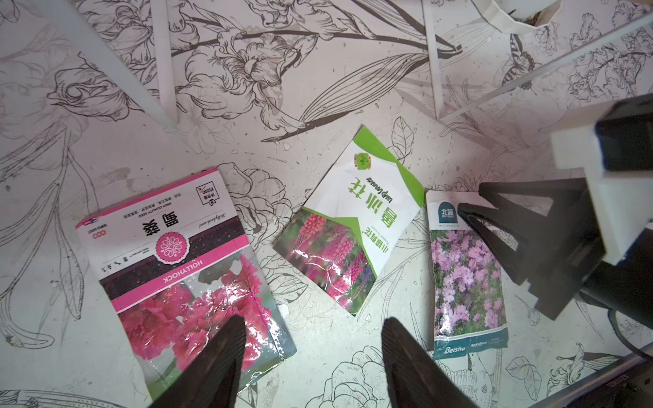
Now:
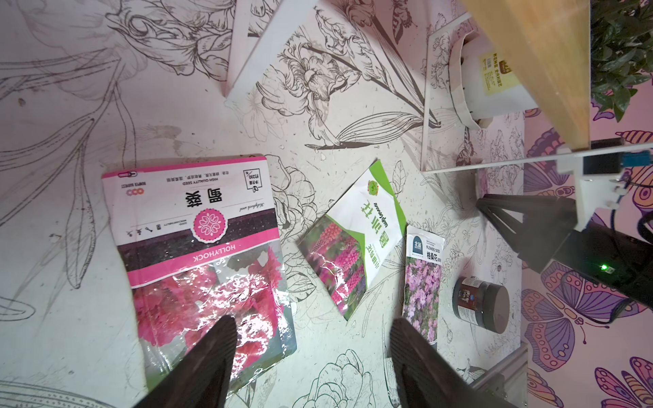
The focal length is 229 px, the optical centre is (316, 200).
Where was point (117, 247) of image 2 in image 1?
[99, 281]
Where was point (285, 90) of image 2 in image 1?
[225, 92]
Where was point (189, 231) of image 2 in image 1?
[153, 256]
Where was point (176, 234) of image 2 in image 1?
[142, 262]
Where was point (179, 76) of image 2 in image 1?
[117, 121]
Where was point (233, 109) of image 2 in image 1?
[174, 132]
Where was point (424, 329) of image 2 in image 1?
[478, 314]
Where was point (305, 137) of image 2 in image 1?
[259, 132]
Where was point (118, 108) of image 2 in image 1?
[75, 169]
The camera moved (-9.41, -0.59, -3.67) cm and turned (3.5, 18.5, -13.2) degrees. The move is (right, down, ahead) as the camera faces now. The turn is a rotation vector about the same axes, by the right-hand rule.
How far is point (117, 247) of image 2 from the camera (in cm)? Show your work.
Match in image 1: (99, 281)
Lens distortion: small
Corrected for the turn = (99, 281) rotated by (-3.5, -18.5, 13.2) degrees = (-152, 253)
Parallax in x = -152 − 117 = -269 px
Pixels from centre = -152 − 316 = -468 px
Depth = (focal length × move right − pixels from centre × move ahead) / parallax = (229 × (-9.41) − (-468) × (-3.67)) / (-269) = (-2154.89 − 1717.56) / (-269) = -3872.45 / (-269) = 14.4 cm
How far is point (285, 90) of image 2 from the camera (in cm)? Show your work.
Match in image 1: (225, 92)
Lens distortion: small, but non-square pixels can throw off triangulation
Depth ≈ 21.7 cm
